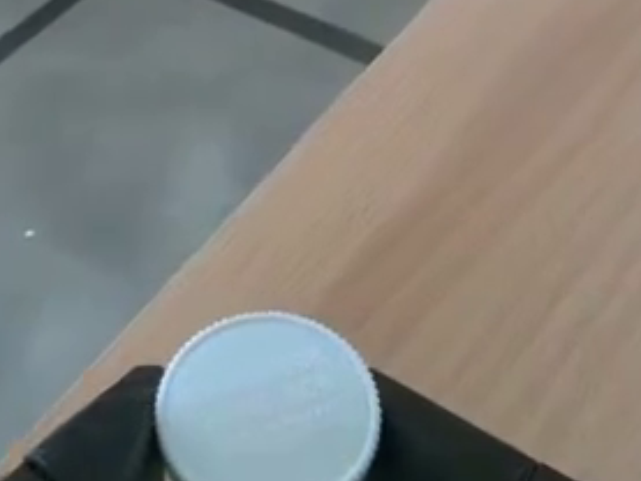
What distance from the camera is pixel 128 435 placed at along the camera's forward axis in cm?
7.8

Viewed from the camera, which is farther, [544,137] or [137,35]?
[137,35]

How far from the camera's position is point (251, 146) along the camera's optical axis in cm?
149.6

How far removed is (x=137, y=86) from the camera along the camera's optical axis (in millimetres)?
1608

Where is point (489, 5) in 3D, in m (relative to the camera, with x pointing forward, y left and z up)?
(0.226, -0.047, 0.066)

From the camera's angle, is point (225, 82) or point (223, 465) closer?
point (223, 465)

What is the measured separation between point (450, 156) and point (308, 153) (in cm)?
3.4

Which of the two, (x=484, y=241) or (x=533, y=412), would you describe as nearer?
(x=533, y=412)

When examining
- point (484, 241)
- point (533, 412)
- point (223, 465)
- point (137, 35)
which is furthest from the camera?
point (137, 35)

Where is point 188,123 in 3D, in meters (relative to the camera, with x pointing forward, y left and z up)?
(1.541, 0.276, 0.241)

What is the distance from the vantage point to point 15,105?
1.588m

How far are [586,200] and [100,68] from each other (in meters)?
1.613

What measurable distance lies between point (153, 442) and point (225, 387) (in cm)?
1.1

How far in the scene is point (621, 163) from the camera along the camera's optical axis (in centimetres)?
18.8

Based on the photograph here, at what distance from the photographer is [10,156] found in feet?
4.918

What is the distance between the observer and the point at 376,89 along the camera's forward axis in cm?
20.7

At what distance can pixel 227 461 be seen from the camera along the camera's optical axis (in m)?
0.082

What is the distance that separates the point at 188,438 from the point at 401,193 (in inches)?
4.39

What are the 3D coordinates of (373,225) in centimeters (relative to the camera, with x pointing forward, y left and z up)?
(17.9, -1.2, 0.3)

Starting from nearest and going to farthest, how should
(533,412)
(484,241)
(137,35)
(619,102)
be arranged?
(533,412)
(484,241)
(619,102)
(137,35)

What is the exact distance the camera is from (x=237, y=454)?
0.083m
